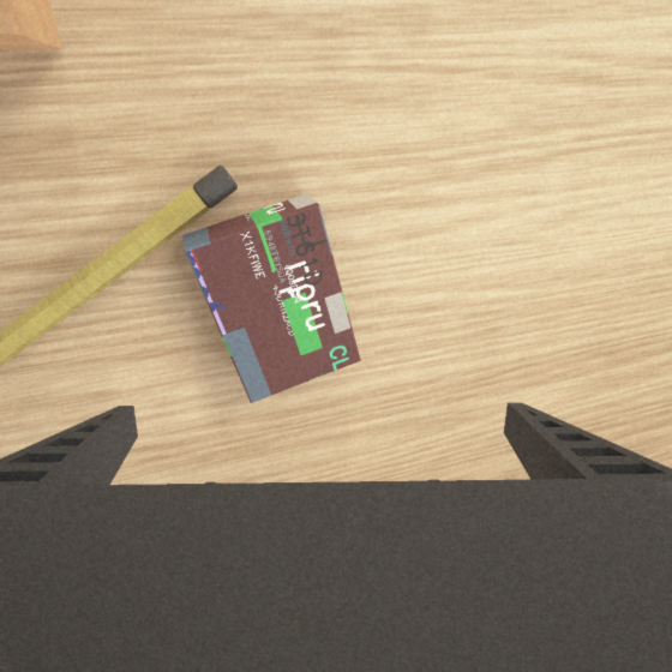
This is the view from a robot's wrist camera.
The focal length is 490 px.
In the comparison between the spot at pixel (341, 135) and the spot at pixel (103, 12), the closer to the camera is the spot at pixel (103, 12).
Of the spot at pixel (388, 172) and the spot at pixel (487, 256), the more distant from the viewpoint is the spot at pixel (487, 256).
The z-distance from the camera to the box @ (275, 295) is 8 inches.
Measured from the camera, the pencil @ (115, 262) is 7 inches away.
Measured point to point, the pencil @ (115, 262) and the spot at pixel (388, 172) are 5 inches apart.
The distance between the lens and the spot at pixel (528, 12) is 8 inches.
